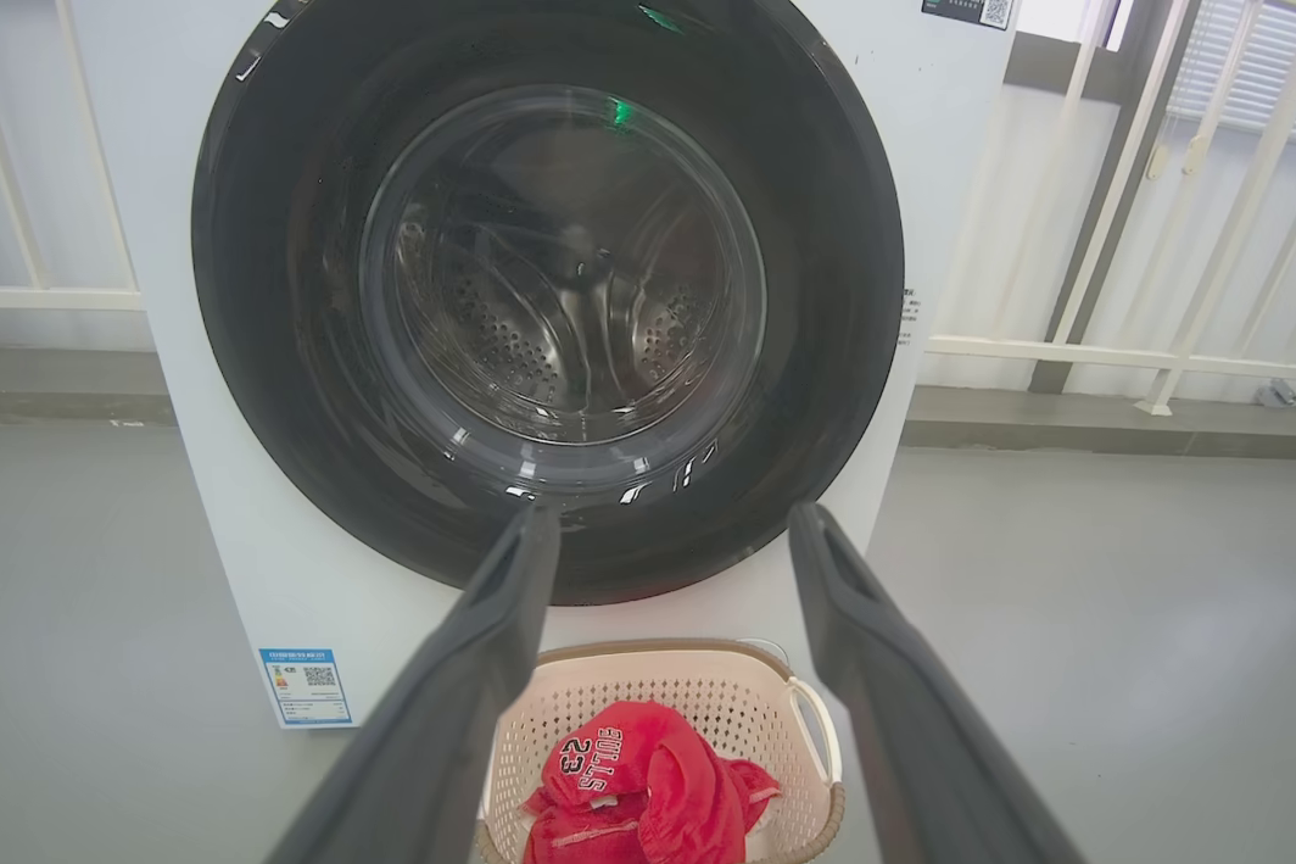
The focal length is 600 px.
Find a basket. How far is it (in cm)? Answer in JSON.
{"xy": [739, 696], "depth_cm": 60.6}
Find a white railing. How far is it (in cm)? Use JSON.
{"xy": [1271, 330], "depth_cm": 162.9}
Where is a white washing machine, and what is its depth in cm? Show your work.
Pixel: (540, 233)
Edge pixels: (163, 363), (915, 363)
Apparent size = 915 - 163 = 752 px
Real size ≈ 57.8 cm
Distance = focal length · real size / apparent size = 600 · 57.8 / 752 = 46.1 cm
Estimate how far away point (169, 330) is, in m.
0.42
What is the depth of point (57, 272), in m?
1.14
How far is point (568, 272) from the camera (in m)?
0.48
